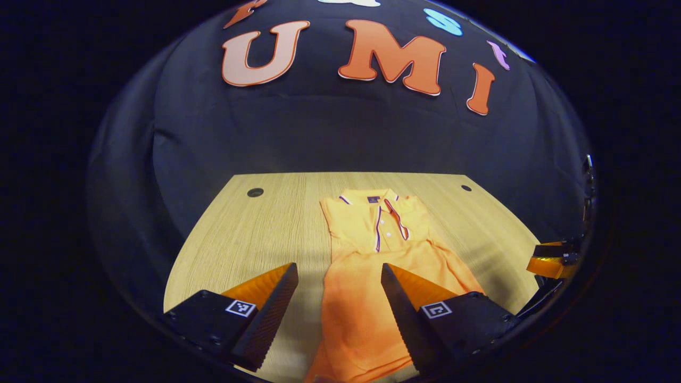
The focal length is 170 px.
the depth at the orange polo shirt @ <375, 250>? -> 32.9 cm.
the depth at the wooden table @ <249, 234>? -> 34.7 cm.
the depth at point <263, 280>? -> 10.4 cm.
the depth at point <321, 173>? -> 64.0 cm.
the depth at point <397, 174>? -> 67.7 cm.
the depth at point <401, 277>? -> 11.4 cm.
